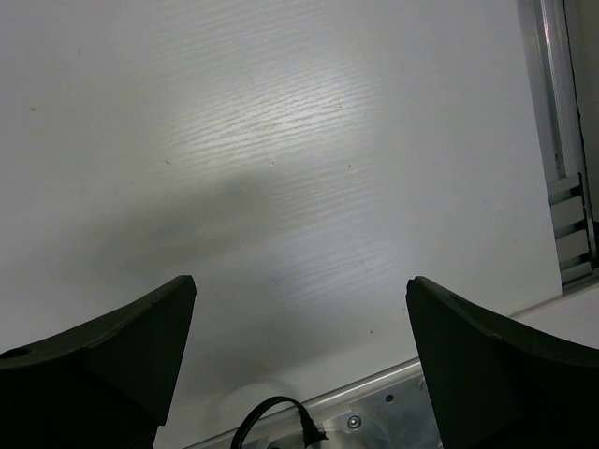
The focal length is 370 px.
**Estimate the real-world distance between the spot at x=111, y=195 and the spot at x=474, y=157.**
237 millimeters

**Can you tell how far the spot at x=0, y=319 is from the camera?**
218 millimeters

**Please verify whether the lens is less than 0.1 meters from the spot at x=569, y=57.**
no

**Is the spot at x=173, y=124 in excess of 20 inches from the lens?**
no

